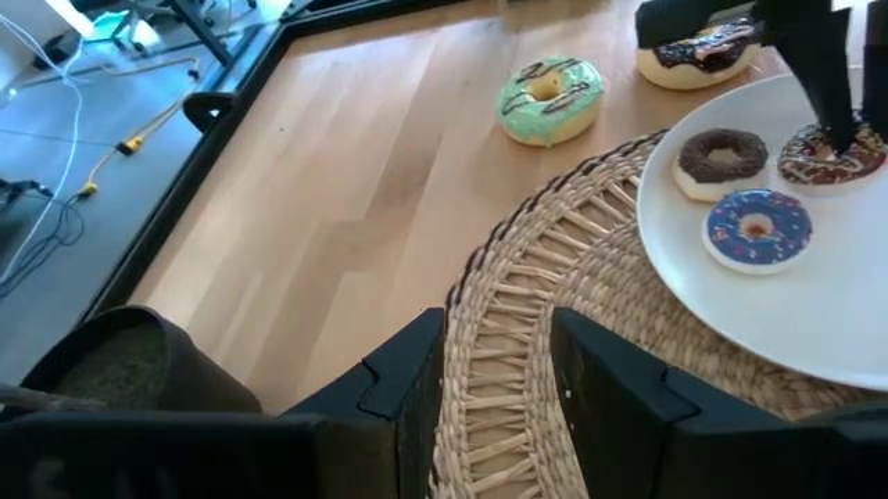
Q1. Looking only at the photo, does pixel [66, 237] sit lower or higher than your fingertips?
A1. higher

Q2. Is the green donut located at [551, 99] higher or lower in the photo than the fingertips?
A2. higher

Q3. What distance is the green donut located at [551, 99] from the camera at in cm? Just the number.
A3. 36.0

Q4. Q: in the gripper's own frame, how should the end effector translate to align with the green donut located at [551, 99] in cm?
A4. right by 7.3; up by 4.9

